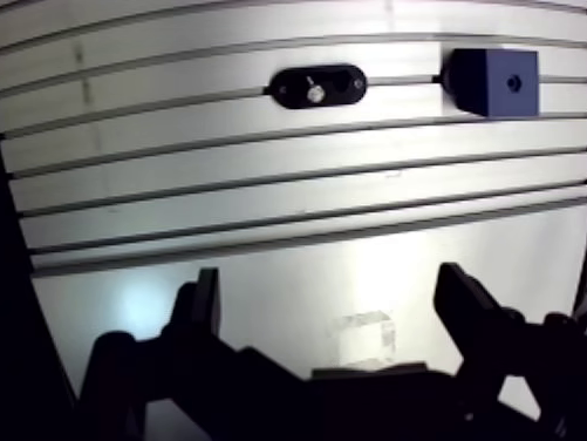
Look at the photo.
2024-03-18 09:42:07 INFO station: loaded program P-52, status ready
Quick one: depth of the blue block at (495, 79)? Answer in a sentence.

The blue block at (495, 79) lies at roughly 430mm from the camera.

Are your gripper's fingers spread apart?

Yes, the two gripper fingers are spread apart.

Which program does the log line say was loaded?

The log line says program P-52 was loaded.

Tell me which of the black oval holder at (316, 87) and pixel (57, 239) sits nearer to the lens. Answer in a sentence.

Of pixel (57, 239) and the black oval holder at (316, 87), the one nearer the lens is the black oval holder at (316, 87).

Checking: how far is pixel (532, 290) from my camera right now? Answer in a sentence.

The depth of pixel (532, 290) is 613mm.

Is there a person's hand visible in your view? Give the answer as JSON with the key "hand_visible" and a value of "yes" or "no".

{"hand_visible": "no"}

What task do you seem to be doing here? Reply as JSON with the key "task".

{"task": "working with small parts mounted on a slotted metal surface, possibly an assembly or insertion task"}

What's the depth of pixel (260, 100) in this frame? Answer in a sentence.

In this image, the depth of pixel (260, 100) is roughly 474mm.

